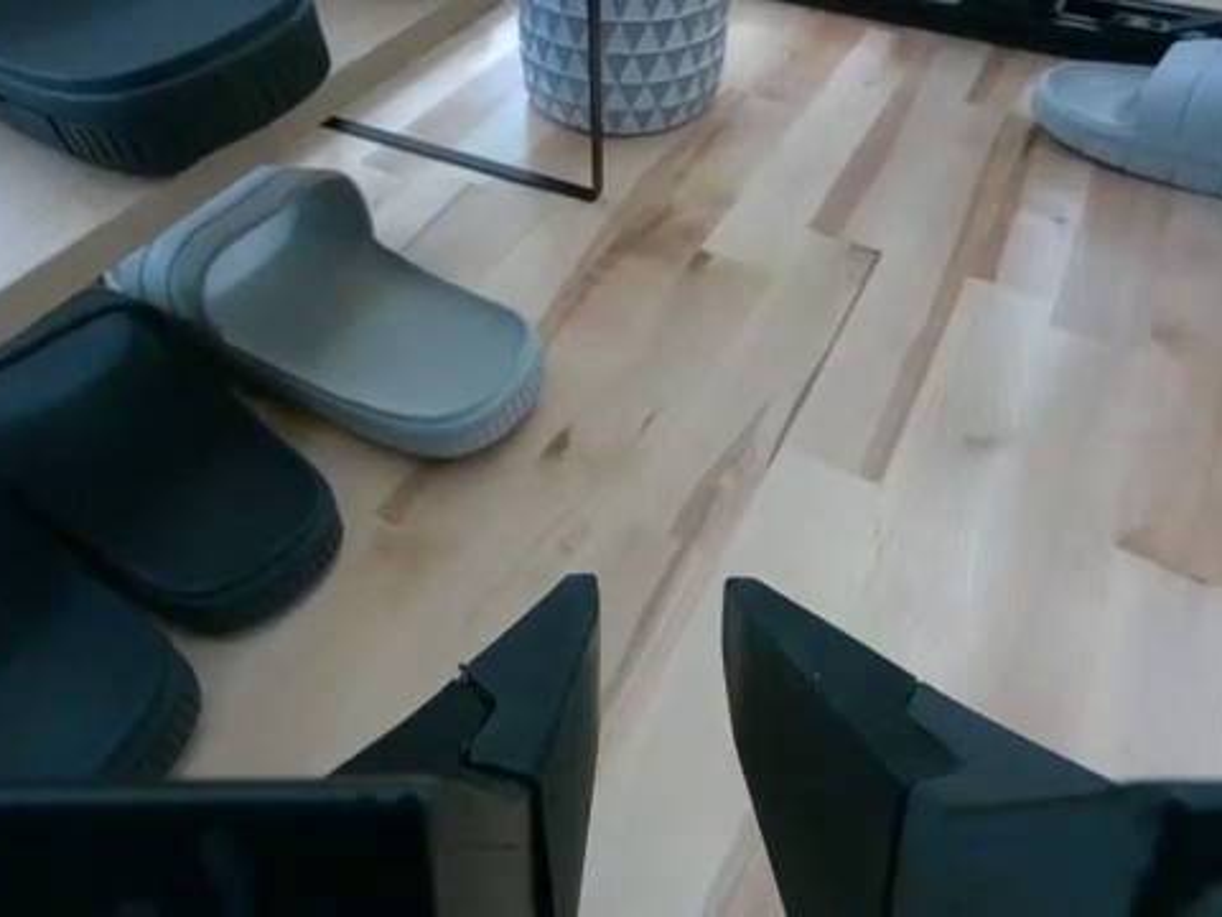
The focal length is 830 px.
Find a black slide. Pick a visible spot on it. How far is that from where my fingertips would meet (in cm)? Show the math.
Where the fingertips would meet: at (664, 611), depth ≈ 11.0 cm
Black slide: at (98, 416), depth ≈ 33.0 cm
Ahead = object depth - fingertip depth = 33.0 - 11.0 = 22.0 cm
Right of the fingertips ≈ -20.8 cm
Down from the fingertips ≈ -4.0 cm
Straight-line distance = sqrt(ahead^2 + right^2 + down^2) = sqrt(22.0^2 + (-20.8)^2 + (-4.0)^2) = 30.5 cm
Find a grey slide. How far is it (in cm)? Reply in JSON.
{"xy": [362, 334], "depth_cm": 36.0}
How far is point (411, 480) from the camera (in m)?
0.34
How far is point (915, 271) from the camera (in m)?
0.43
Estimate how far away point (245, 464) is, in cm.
31.3
